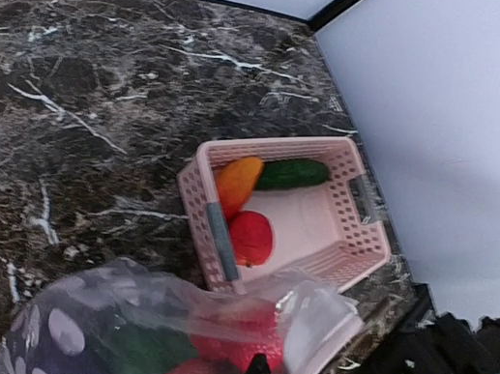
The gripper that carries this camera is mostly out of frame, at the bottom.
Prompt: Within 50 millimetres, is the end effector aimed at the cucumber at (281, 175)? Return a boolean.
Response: False

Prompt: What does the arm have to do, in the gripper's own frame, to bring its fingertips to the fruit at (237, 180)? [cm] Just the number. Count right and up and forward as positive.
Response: [-4.9, -6.3, 30.2]

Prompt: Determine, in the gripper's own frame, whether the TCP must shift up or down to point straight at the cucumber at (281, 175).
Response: down

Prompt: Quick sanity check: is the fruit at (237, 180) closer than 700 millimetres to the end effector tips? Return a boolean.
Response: True

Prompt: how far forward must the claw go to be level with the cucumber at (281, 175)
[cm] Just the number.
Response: 38.0

